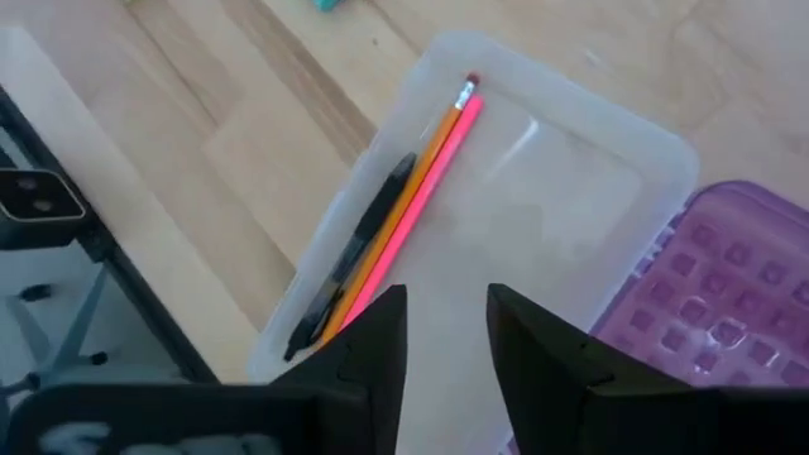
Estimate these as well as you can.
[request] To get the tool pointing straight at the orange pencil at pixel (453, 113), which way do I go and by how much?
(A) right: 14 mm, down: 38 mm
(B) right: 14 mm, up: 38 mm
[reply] (B) right: 14 mm, up: 38 mm
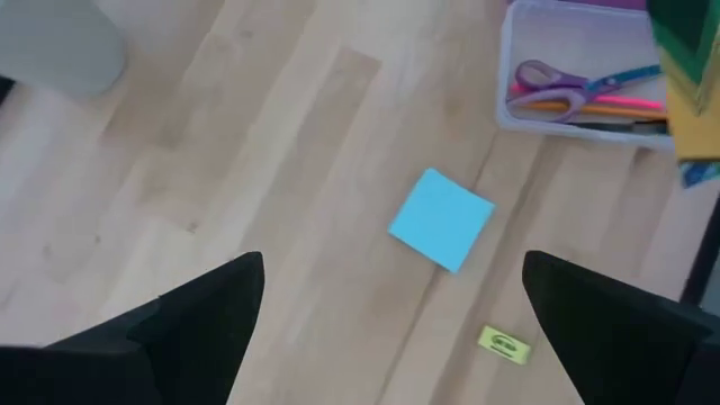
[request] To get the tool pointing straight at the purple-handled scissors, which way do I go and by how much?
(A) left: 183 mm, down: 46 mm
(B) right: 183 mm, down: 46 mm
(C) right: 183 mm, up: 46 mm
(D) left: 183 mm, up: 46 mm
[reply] (C) right: 183 mm, up: 46 mm
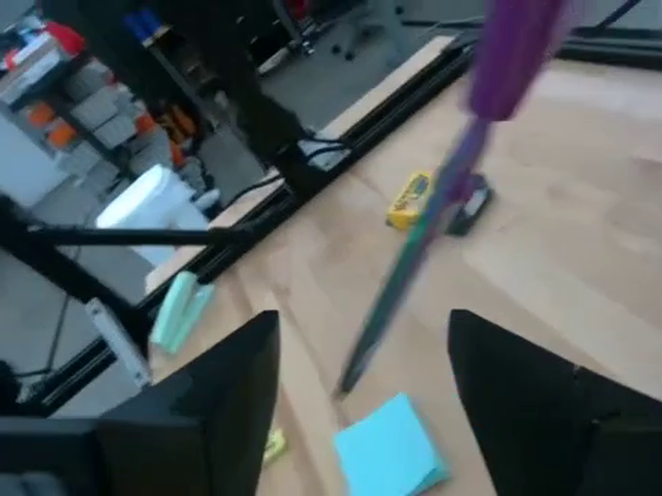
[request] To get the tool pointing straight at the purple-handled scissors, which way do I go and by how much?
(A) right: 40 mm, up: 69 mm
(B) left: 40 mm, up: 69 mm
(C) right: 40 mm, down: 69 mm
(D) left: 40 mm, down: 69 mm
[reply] (A) right: 40 mm, up: 69 mm
